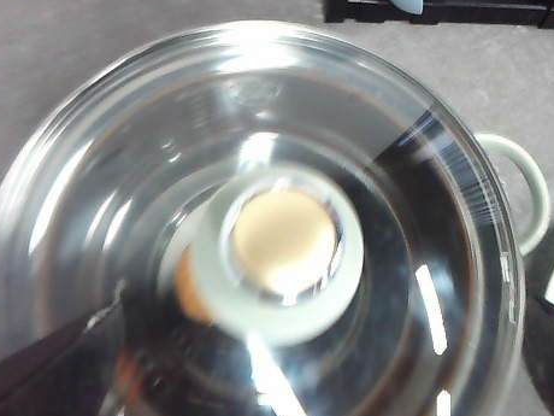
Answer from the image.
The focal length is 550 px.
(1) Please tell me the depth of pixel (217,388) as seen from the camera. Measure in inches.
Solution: 13.1 inches
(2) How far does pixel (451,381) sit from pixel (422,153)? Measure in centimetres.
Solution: 11.9 centimetres
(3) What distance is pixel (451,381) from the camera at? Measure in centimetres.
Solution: 26.3 centimetres
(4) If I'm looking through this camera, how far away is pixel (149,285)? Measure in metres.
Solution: 0.351 metres
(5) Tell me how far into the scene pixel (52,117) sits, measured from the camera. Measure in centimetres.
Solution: 26.5 centimetres
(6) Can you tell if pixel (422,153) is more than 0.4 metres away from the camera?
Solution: No
